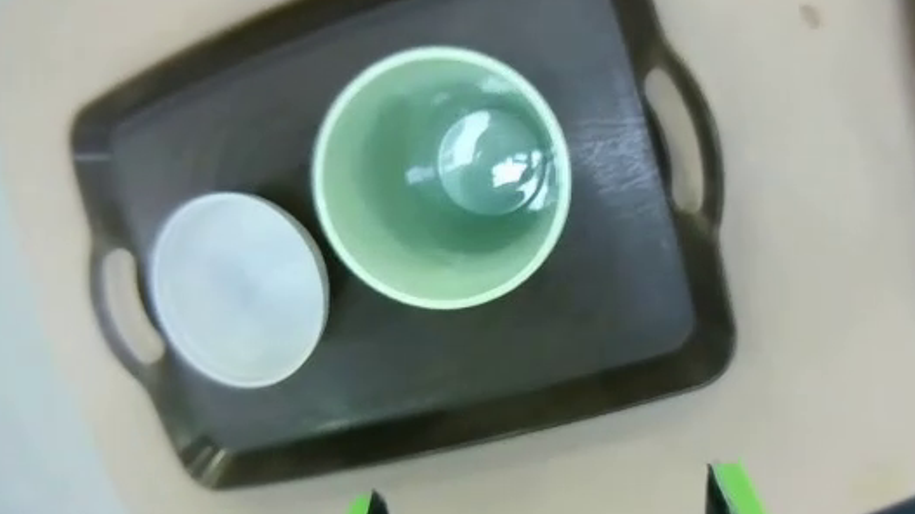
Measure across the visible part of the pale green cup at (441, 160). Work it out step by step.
Physical size ~ 8.2 cm
Endpoints: (441, 47), (441, 308)
Size in pixels = 308 - 47 = 261 px
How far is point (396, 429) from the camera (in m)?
0.382
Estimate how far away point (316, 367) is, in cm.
37.5
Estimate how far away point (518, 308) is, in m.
0.371
